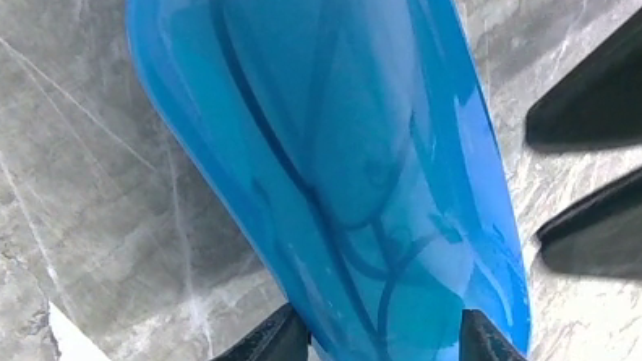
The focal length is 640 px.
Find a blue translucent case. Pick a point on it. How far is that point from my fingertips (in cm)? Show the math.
Where the fingertips would meet: at (382, 320), depth: about 14.9 cm
Blue translucent case: at (300, 47), depth: about 10.0 cm
Ahead = object depth - fingertip depth = 10.0 - 14.9 = -4.9 cm
Right of the fingertips: about -1.1 cm
Down from the fingertips: about -4.9 cm
Distance = sqrt(ahead^2 + right^2 + down^2) = sqrt((-4.9)^2 + (-1.1)^2 + (-4.9)^2) = 7.0 cm
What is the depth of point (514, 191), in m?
0.203
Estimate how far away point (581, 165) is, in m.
0.216
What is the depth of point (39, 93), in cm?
12.2
